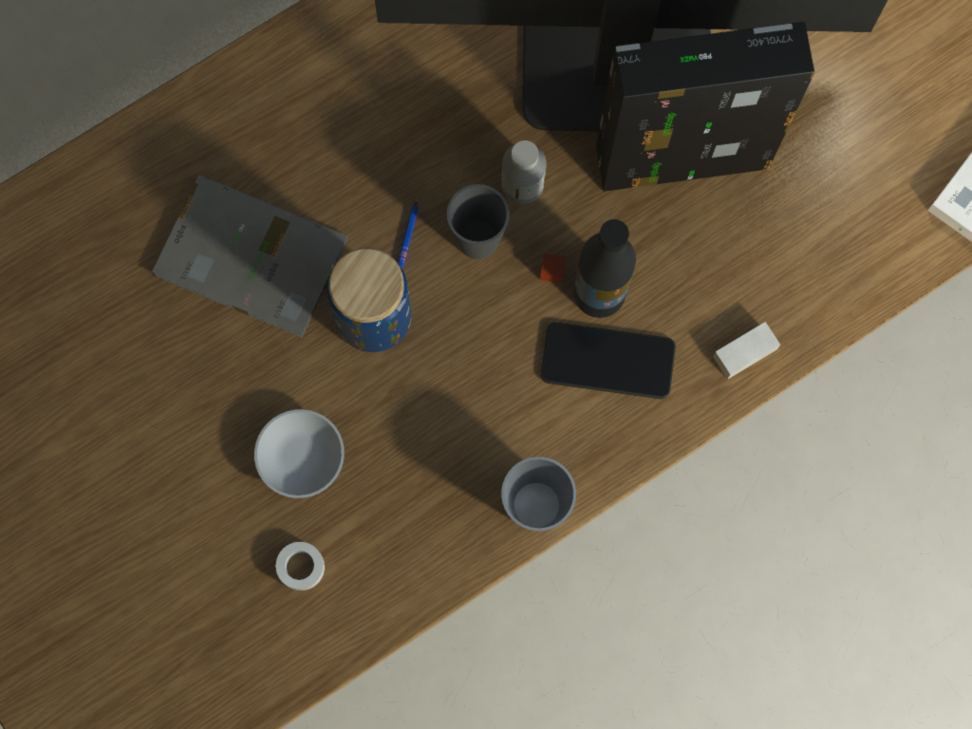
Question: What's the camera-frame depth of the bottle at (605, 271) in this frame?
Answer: Approx. 1.9 m

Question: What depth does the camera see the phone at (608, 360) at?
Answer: Approx. 2.0 m

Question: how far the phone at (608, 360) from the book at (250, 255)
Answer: Approx. 0.4 m

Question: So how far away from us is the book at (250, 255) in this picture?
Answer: Approx. 2.1 m

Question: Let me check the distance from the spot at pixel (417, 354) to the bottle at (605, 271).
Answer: Approx. 0.3 m

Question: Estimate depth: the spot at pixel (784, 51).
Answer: Approx. 1.8 m

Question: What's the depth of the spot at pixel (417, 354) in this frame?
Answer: Approx. 2.1 m

